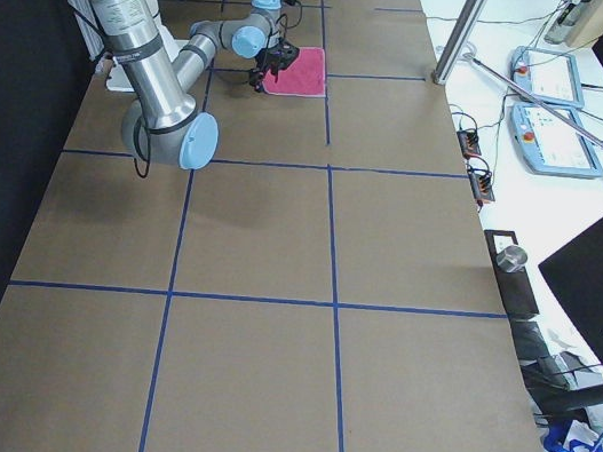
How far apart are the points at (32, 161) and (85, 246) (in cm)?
38.3
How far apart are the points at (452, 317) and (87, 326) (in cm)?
85.4
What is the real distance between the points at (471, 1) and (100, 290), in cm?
127.3
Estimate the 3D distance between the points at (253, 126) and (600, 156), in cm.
113.2
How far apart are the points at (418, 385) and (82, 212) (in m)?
0.93
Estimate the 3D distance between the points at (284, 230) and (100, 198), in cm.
52.2
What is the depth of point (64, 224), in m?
1.12
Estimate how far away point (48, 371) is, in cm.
92.3
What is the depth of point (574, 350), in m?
1.03
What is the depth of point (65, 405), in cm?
88.6
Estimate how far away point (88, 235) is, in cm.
110.9
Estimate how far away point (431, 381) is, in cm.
90.9
